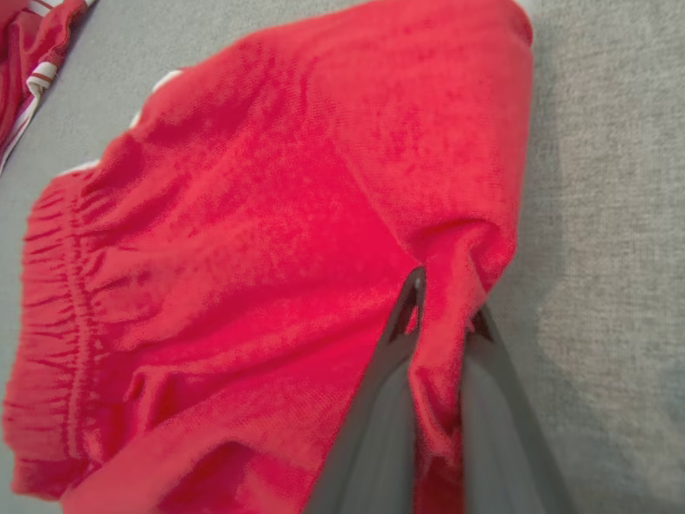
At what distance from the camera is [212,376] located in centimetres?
13.2

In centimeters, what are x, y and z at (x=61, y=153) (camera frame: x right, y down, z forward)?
(-17.3, -6.5, 29.3)

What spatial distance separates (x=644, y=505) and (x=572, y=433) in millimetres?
18

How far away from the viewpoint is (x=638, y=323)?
0.079 meters

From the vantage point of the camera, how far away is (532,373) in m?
0.091

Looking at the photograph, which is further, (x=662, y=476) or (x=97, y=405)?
(x=97, y=405)

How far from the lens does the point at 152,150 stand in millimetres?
141

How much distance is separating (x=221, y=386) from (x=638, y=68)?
0.455ft

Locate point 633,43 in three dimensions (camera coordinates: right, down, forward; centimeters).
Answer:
(6.9, -5.2, 8.9)

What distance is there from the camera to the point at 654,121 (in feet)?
0.272

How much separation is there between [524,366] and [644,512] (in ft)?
0.117

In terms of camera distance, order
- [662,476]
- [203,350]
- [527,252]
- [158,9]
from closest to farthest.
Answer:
[662,476]
[527,252]
[203,350]
[158,9]

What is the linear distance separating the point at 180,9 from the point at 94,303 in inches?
6.88

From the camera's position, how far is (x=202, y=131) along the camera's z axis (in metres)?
0.130

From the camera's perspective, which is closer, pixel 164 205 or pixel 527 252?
pixel 527 252

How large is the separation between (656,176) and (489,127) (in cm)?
4.0

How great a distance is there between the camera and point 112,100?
0.263m

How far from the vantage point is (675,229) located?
7.7 centimetres

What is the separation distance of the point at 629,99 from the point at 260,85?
91 mm

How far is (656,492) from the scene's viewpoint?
0.073m

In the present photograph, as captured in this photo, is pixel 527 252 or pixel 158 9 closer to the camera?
pixel 527 252

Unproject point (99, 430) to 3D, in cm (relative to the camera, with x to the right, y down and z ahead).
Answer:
(-7.4, 5.4, 14.6)

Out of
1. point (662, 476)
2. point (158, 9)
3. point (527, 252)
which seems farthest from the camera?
point (158, 9)
